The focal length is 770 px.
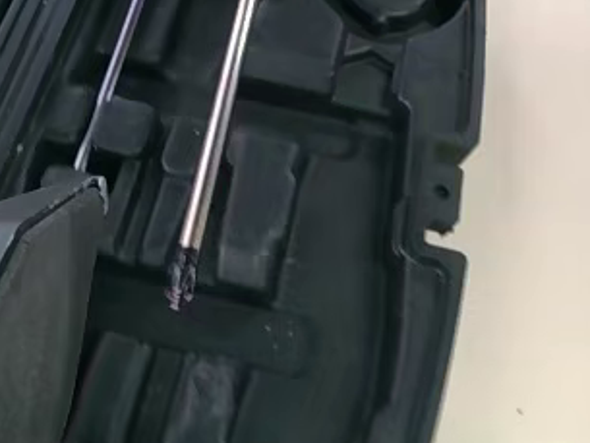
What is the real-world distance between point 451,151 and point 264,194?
0.057m

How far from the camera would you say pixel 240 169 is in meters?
0.226

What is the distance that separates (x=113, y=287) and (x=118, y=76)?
2.70 inches

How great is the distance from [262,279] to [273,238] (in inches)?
0.48

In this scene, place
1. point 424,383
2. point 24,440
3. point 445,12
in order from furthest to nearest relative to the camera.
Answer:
point 445,12 > point 424,383 > point 24,440

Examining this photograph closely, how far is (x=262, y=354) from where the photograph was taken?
0.710 feet

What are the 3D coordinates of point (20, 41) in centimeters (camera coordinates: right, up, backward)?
(-8.4, 5.5, -23.1)

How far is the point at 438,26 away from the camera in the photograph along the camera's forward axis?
0.849 ft

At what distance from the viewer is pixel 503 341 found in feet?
0.733

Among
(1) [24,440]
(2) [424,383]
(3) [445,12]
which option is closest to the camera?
(1) [24,440]

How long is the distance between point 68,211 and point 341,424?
0.141 m

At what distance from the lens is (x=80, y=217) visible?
0.301ft

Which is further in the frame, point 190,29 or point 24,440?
point 190,29

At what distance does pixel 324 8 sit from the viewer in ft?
0.803

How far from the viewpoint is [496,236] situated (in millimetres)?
236

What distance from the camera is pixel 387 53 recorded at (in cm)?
24.5

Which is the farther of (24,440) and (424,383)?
(424,383)

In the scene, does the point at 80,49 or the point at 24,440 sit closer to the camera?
the point at 24,440

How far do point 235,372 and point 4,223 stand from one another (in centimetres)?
13.8

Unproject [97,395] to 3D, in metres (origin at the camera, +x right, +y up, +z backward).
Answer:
(-0.052, -0.046, -0.206)

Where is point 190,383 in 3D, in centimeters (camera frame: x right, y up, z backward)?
(-2.8, -4.3, -20.7)

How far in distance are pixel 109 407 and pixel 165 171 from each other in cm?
6.8

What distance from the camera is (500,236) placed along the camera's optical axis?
0.236 metres
